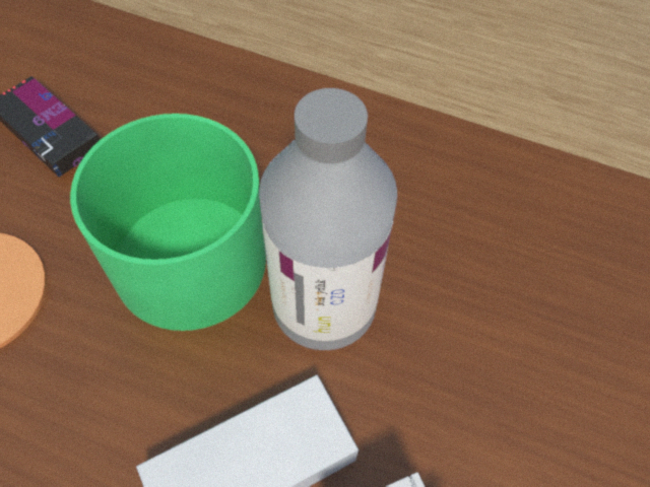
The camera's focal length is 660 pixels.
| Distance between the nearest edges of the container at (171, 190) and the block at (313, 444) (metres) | 0.066 metres |
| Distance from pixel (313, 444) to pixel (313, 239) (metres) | 0.119 metres |
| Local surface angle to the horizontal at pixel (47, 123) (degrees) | 0° |
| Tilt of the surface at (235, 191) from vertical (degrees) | 1° |
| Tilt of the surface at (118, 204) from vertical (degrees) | 1° |
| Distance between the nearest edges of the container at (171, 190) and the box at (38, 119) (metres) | 0.067 metres |
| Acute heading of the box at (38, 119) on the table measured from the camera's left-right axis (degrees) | 44° |
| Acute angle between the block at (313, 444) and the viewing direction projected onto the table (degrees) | 60° |
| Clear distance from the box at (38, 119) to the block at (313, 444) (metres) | 0.221 metres |
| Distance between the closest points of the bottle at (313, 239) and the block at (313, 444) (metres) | 0.025 metres |
